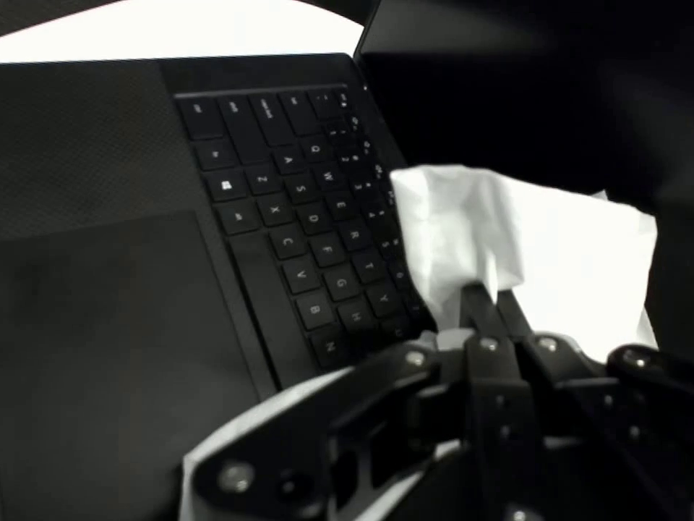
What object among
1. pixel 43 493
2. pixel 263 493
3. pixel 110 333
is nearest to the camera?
pixel 263 493

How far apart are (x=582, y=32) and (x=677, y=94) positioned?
5.1 cm

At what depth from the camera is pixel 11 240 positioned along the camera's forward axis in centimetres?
23.7

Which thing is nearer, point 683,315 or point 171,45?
point 683,315

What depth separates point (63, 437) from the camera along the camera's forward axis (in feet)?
0.69

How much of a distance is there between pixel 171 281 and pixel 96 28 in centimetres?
16.5

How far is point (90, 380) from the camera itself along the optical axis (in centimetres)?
22.2

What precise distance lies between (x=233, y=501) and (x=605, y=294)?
12.9 cm

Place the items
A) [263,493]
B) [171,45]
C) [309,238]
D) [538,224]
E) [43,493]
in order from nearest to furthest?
1. [263,493]
2. [538,224]
3. [43,493]
4. [309,238]
5. [171,45]

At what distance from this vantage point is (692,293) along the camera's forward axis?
205mm

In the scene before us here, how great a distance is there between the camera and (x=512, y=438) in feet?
0.28

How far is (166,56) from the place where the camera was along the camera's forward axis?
0.32 m

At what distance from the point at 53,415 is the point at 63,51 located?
195 millimetres

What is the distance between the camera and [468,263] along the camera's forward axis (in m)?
0.16

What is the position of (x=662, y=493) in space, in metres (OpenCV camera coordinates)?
(0.044, 0.032, 0.070)

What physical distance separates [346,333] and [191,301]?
0.07m

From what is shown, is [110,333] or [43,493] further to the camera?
[110,333]

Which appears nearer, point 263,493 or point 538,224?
point 263,493

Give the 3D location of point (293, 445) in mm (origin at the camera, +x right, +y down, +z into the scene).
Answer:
(-9, 32, 94)

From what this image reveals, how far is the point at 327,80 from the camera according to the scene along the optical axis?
1.110ft

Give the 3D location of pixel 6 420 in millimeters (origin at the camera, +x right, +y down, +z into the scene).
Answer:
(-126, 59, 208)

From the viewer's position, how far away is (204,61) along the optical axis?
31.2 cm

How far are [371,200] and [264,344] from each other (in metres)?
0.11
